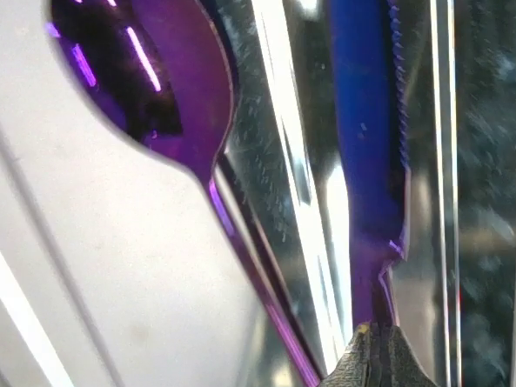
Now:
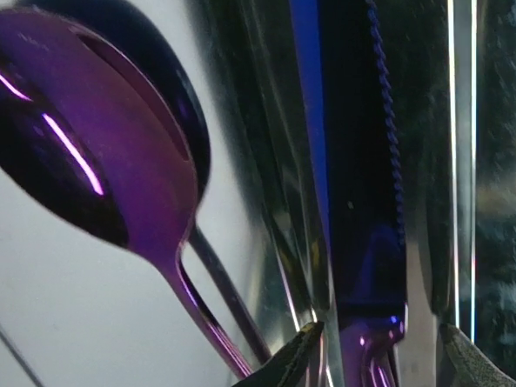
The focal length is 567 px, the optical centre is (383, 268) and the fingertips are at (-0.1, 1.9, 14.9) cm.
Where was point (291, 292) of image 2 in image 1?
[299, 213]
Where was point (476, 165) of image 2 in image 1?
[455, 94]
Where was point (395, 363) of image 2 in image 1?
[390, 287]
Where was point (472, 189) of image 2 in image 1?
[453, 115]
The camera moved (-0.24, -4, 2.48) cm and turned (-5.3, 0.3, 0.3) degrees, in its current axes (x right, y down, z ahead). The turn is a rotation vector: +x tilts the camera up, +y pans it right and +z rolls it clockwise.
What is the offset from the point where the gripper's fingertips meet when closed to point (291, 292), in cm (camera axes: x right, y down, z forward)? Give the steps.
In image 1: (299, 213)
Lens distortion: small
Without the rotation = (299, 213) rotated by (5.3, -0.3, -0.3) degrees = (294, 160)
Disparity in y = 160 − 292 = -132 px
Pixels from centre = 160 − 268 = -108 px
Depth = (focal length × move down − pixels from centre × move ahead) / disparity = (567 × (-4) − (-108) × 2.48) / (-132) = (-2268 − (-267.84)) / (-132) = -2000.16 / (-132) = 15.2 cm
Right of the camera = (x − centre x) × depth / focal length = (291 − 383) × 15.2 / 567 = -2.5 cm
Down from the camera = (y − centre y) × depth / focal length = (292 − 268) × 15.2 / 567 = 0.6 cm
From the fingertips = (right, down, depth) − fingertips = (-2.5, 0.6, 15.2) − (-0.1, 1.9, 14.9) = (-2.4, -1.3, 0.3) cm
Between the fingers? maybe
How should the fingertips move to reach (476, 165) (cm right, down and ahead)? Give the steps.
In image 1: (455, 94)
Lens distortion: small
Without the rotation = (455, 94) rotated by (5.3, -0.3, -0.3) degrees = (453, 35)
Disparity in y = 35 − 165 = -130 px
Pixels from centre = 35 − 268 = -233 px
Depth = (focal length × move down − pixels from centre × move ahead) / disparity = (567 × (-4) − (-233) × 2.48) / (-130) = (-2268 − (-577.84)) / (-130) = -1690.16 / (-130) = 13.0 cm
Right of the camera = (x − centre x) × depth / focal length = (476 − 383) × 13.0 / 567 = 2.1 cm
Down from the camera = (y − centre y) × depth / focal length = (165 − 268) × 13.0 / 567 = -2.4 cm
From the fingertips = (right, down, depth) − fingertips = (2.1, -2.4, 13.0) − (-0.1, 1.9, 14.9) = (2.2, -4.3, -1.9) cm
Between the fingers? no
